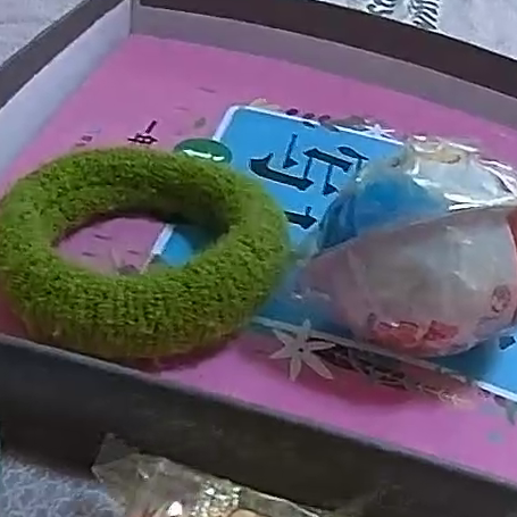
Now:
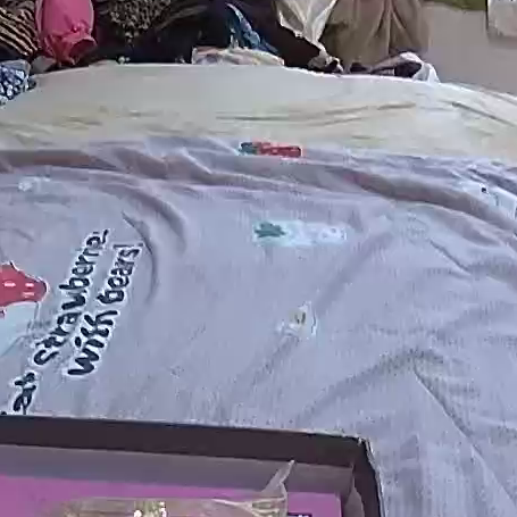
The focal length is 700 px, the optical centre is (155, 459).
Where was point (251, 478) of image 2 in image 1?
out of view
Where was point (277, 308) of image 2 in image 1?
out of view
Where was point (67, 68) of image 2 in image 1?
out of view
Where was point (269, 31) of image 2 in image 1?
out of view
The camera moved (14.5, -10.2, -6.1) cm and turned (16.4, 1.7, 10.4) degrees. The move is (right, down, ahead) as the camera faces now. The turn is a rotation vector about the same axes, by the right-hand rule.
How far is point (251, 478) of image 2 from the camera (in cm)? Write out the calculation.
Same point in image 1: out of view, so can't triangulate
Depth by eye ≈ 33.3 cm
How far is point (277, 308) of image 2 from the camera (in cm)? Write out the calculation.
Same point in image 1: out of view, so can't triangulate
Depth by eye ≈ 46.5 cm
